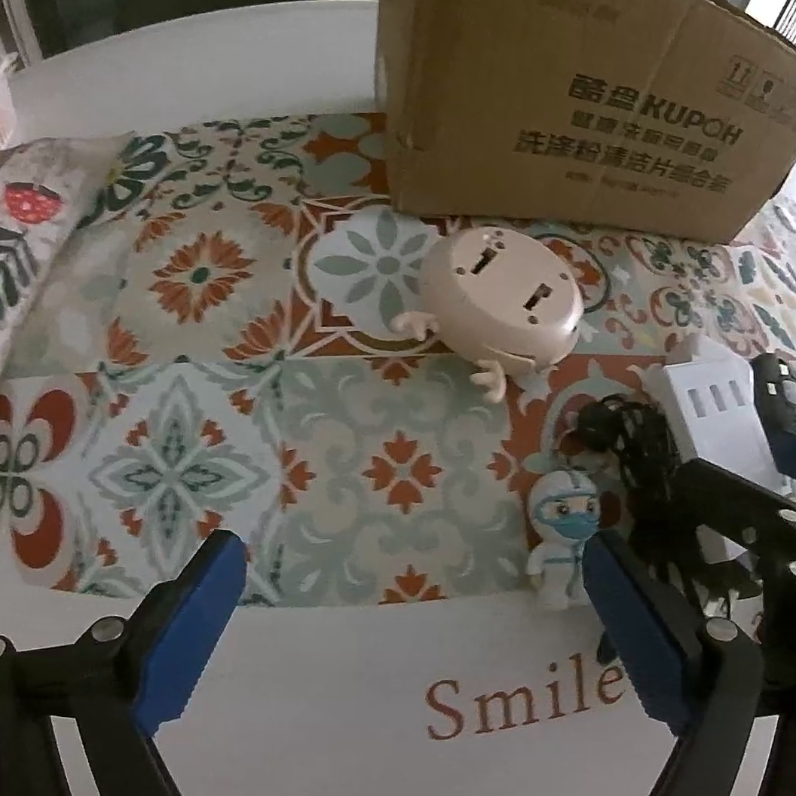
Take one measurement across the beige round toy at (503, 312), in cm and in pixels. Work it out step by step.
Real span ~ 6.7 cm
Endpoints: (426, 255), (563, 357)
Span in the image = sqrt((563 - 426)**2 + (357 - 255)**2) = 171 px
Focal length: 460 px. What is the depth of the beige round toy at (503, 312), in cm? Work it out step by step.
Depth = focal length * real span / span in the image = 460 * 6.7 / 171 = 18.0 cm
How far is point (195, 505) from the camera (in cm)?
16.2
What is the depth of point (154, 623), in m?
0.072
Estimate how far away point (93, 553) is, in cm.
14.8
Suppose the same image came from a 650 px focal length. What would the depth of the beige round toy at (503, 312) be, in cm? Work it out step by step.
Depth = focal length * real span / span in the image = 650 * 6.7 / 171 = 25.5 cm
